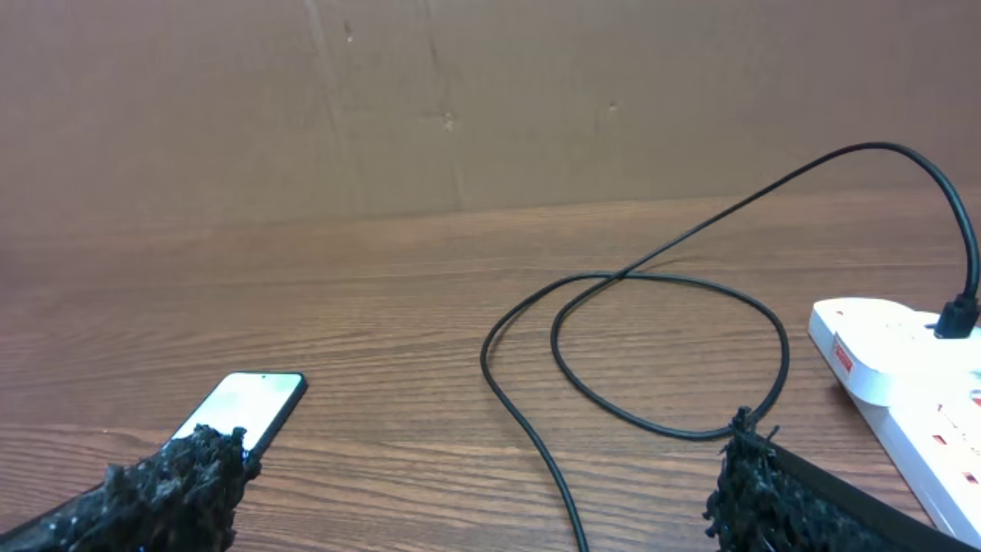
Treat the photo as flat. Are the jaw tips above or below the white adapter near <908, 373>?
below
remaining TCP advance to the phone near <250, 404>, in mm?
225 mm
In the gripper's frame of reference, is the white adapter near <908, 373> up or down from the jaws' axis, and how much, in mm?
down: 83 mm
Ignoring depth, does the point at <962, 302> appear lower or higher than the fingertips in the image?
higher
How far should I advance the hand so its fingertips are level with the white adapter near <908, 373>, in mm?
143 mm
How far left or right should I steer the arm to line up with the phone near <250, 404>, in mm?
left: 178 mm
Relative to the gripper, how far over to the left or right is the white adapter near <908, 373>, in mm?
right: 220 mm
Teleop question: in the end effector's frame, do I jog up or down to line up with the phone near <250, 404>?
down
